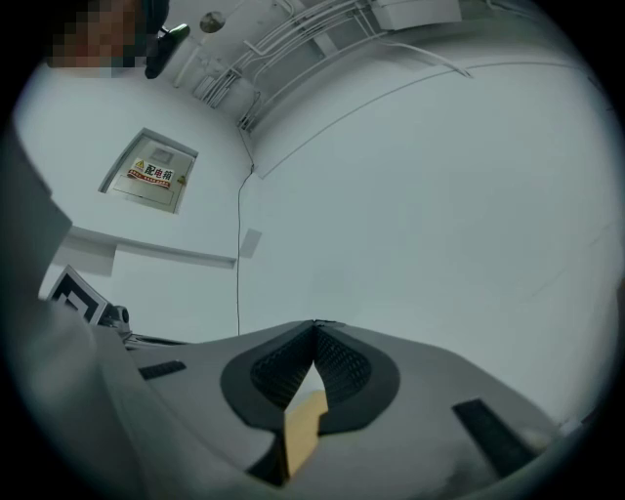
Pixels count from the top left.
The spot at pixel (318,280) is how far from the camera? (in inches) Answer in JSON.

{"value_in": 24.1}

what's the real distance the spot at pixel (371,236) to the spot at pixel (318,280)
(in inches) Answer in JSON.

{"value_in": 11.0}

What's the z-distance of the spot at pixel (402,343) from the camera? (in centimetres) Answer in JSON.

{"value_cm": 6.5}

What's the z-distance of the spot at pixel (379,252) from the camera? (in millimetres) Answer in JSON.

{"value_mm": 493}

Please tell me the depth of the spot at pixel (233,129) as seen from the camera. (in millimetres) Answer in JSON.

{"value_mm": 1134}

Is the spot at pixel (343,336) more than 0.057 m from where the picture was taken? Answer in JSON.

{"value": true}

